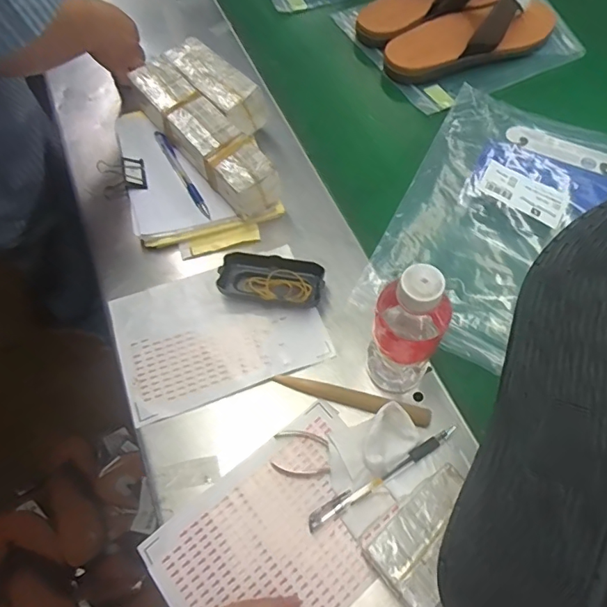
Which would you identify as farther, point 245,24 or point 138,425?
point 245,24

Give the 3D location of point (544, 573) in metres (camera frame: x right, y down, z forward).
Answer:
(0.125, 0.140, 0.251)

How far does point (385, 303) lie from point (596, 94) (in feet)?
1.860

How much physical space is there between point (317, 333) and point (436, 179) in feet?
0.832

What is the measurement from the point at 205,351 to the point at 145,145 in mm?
305

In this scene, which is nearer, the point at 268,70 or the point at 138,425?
the point at 138,425

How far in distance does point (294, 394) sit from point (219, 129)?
0.321 meters

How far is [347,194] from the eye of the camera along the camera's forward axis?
59.8cm

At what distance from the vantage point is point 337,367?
492mm

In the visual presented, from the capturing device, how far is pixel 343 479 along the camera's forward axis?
1.434ft

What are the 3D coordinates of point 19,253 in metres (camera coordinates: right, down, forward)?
(-0.431, -0.077, 0.736)

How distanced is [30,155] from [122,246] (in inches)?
7.72

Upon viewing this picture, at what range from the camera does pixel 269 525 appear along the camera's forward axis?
16.89 inches

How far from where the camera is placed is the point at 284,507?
434mm

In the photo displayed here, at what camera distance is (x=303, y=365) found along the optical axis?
49.3cm

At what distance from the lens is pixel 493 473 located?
0.283 meters

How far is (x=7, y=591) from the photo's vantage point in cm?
92.2

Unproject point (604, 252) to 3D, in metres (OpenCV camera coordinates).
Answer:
(0.185, -0.031, 0.298)

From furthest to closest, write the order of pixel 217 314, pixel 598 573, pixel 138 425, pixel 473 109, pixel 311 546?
pixel 473 109 > pixel 217 314 > pixel 138 425 > pixel 311 546 > pixel 598 573

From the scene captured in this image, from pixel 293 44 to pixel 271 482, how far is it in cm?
66.9

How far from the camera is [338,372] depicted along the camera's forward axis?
0.489 meters

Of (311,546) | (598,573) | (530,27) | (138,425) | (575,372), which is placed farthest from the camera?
(530,27)

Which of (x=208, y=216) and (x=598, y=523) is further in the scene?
(x=208, y=216)
